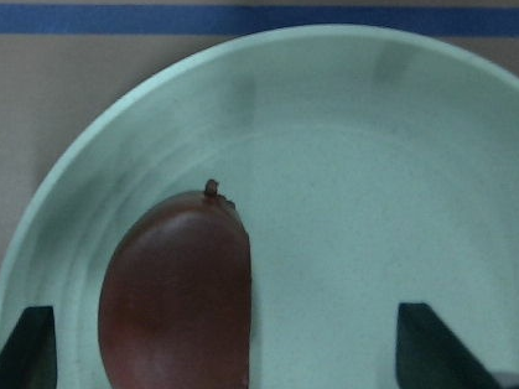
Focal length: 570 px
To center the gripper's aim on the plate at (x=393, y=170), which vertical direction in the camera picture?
up
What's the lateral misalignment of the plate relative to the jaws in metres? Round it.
right 0.06m
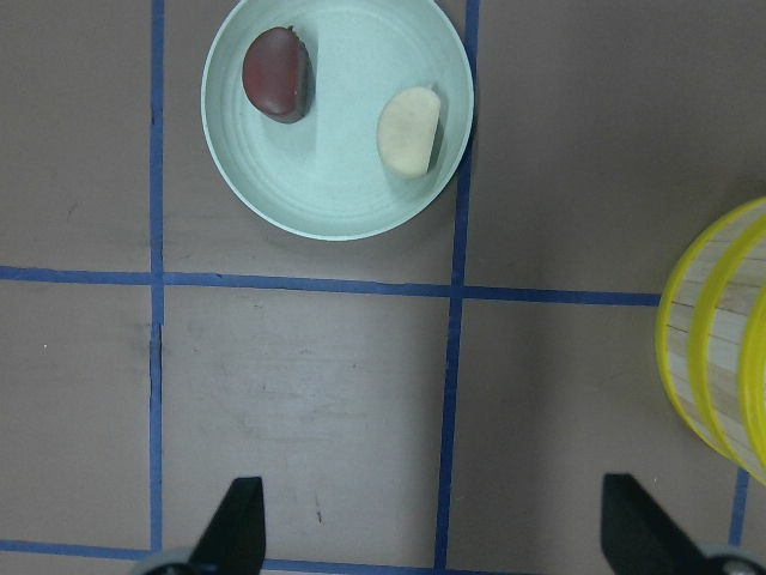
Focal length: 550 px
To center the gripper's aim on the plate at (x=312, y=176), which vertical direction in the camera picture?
up
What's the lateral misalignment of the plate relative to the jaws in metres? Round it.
left 0.07m
